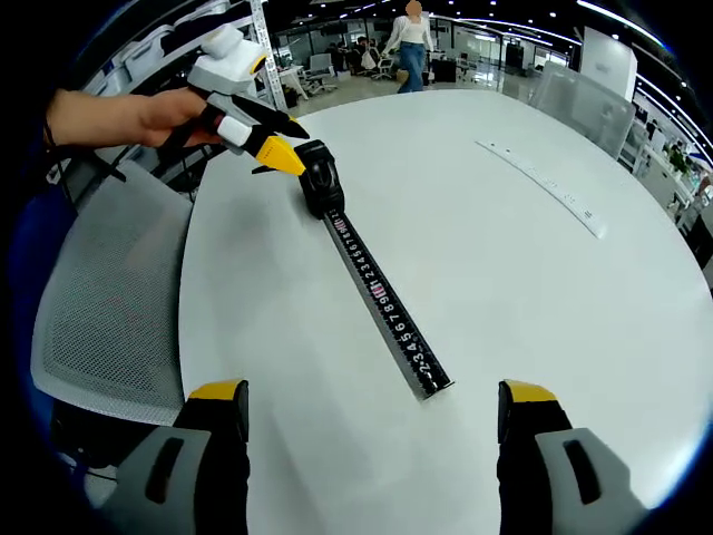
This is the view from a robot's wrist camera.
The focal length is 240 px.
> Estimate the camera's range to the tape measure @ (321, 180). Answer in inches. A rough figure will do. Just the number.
10
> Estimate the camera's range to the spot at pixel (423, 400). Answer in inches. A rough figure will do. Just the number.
6
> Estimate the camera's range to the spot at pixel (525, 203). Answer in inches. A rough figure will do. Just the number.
11
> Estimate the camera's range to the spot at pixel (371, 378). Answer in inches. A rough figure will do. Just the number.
7
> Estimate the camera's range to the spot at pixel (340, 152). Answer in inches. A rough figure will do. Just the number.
15
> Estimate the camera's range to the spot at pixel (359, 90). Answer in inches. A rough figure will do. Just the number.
125
